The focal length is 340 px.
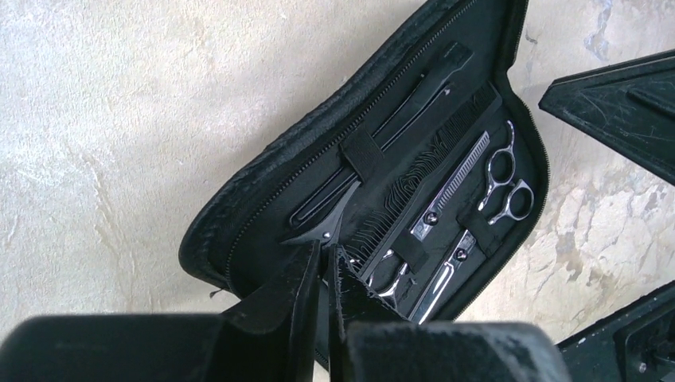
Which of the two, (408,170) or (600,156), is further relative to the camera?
(600,156)

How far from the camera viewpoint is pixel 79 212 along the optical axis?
152 mm

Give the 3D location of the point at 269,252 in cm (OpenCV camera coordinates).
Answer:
(-3.4, 2.7, 15.8)

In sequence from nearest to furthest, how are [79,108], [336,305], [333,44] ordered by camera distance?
[336,305]
[79,108]
[333,44]

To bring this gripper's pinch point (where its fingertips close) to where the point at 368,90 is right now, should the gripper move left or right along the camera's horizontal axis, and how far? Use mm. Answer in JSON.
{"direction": "right", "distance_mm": 19}

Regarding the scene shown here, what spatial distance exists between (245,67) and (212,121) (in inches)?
1.28

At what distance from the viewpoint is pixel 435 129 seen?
210 millimetres

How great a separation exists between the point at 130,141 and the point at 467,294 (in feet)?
0.712

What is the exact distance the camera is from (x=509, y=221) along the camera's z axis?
0.799 feet

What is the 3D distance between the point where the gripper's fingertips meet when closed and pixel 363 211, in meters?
0.054

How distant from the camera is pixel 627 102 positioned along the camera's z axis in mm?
157

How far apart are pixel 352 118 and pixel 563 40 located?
0.704 feet

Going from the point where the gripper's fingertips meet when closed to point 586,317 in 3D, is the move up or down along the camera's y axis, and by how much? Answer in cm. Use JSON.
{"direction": "down", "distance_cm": 8.8}

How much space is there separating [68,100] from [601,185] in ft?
1.246

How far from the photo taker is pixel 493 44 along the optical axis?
20.6 cm

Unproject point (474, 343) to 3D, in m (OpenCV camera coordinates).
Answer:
(0.013, 0.014, 0.032)

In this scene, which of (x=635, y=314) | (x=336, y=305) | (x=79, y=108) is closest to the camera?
(x=336, y=305)

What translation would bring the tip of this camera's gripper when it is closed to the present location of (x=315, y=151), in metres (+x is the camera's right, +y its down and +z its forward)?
(-0.004, -0.043, 0.005)

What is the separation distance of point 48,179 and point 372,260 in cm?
16.2

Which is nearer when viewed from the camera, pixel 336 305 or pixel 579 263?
pixel 336 305

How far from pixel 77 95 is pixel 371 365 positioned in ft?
0.577

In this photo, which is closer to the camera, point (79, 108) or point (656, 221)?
point (79, 108)

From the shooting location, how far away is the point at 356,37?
0.195 m

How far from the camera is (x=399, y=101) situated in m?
0.192

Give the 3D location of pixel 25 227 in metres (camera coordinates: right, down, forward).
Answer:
(-0.136, 0.014, 0.145)

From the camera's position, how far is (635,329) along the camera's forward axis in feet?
1.058

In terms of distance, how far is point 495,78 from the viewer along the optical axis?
0.224m
